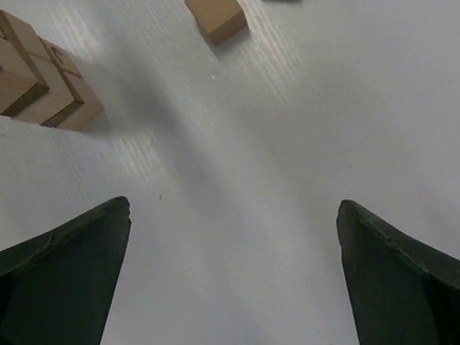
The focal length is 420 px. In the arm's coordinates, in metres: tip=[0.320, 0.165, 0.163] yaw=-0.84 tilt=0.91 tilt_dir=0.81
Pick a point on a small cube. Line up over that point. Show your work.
Small cube: at (218, 14)
Where the gripper would land: (264, 188)
Gap right in the image ~ -0.028 m
Gap up in the image ~ 0.118 m
Image right, in the arm's axes = (cos(yaw), sin(yaw)) = (cos(-0.84), sin(-0.84)) = (0.667, -0.745)
Image up, in the arm's axes = (-sin(yaw), cos(yaw)) = (0.745, 0.667)
Move = gap right * image right + gap up * image up = -0.028 * (0.667, -0.745) + 0.118 * (0.745, 0.667) = (0.069, 0.100) m
Target = tip + move = (0.320, 0.165) + (0.069, 0.100) = (0.389, 0.265) m
Distance to move = sqrt(0.069**2 + 0.100**2) = 0.121 m
Lined up to begin with (within 0.02 m)? 0.121 >= 0.02, so no
